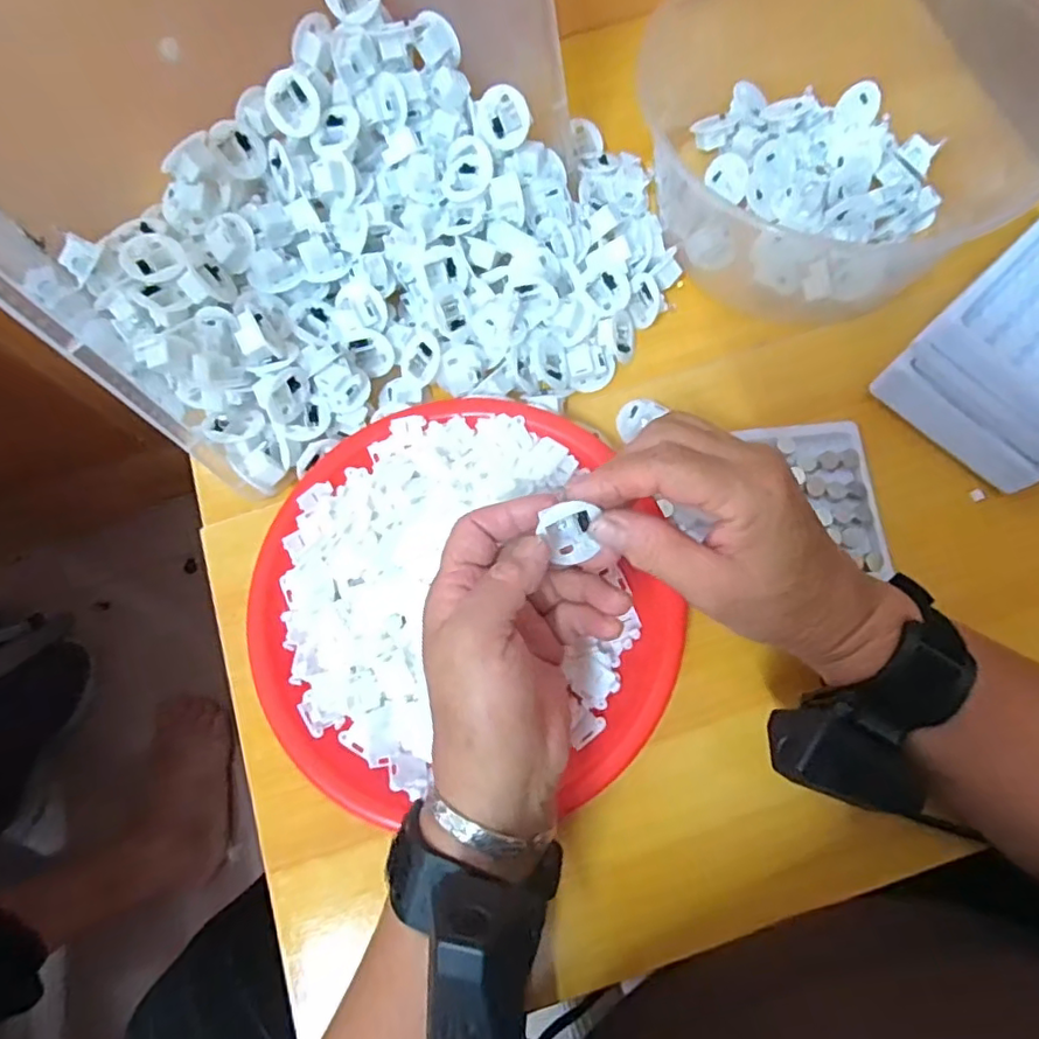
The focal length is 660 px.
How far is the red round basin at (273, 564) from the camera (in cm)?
36.6
